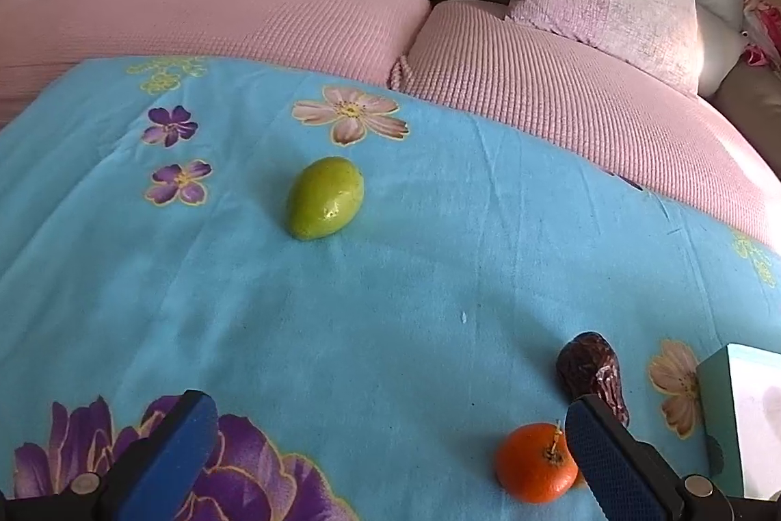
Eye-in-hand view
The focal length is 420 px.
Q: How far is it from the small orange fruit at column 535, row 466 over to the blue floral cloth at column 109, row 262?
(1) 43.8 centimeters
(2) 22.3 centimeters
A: 2
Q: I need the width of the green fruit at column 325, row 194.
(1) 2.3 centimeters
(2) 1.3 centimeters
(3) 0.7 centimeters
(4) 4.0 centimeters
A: 4
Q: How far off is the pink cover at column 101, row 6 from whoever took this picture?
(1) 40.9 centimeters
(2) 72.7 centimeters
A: 1
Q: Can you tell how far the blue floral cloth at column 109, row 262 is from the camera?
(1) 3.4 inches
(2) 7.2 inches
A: 2
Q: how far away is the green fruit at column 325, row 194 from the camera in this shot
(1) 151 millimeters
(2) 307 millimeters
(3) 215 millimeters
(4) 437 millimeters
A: 3
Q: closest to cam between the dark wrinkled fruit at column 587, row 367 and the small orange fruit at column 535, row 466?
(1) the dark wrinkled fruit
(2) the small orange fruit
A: 2
